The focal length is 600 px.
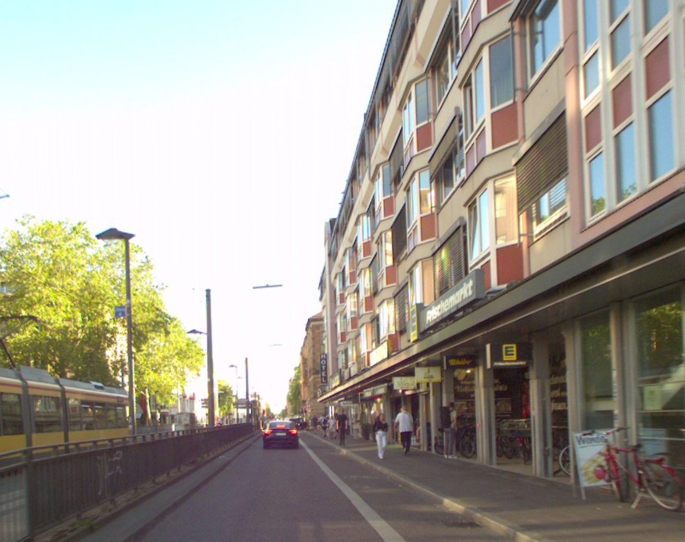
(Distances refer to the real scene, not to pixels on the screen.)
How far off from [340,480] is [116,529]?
8.95m

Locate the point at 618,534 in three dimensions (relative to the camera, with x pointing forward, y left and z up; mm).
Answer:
(7039, -3211, -3024)

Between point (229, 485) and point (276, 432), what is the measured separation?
15417 millimetres

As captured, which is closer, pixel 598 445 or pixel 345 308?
pixel 598 445

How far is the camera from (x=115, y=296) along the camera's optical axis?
2097 inches

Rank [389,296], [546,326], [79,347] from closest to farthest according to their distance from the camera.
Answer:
[546,326] < [389,296] < [79,347]

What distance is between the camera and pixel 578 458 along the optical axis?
967 centimetres

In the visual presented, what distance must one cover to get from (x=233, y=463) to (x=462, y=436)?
7950 mm

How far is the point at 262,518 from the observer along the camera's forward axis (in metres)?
8.76

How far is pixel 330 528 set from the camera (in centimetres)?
795

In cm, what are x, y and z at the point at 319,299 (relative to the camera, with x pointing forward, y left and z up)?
(6765, 280, -316)

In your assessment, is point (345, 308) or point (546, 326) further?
point (345, 308)

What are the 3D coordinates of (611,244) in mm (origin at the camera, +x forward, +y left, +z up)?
(8139, -3230, 236)

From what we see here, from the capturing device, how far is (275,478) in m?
15.6

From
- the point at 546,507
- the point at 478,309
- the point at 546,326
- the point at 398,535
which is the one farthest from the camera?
the point at 478,309

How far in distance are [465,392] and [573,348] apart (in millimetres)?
10261

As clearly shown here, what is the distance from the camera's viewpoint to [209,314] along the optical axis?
23.4m

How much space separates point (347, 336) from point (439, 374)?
27.2 m

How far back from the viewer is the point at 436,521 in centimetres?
875

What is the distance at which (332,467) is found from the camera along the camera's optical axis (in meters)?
20.1

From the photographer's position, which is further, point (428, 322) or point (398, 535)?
point (428, 322)

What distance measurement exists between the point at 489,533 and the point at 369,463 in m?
12.1

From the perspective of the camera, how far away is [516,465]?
16.1 m
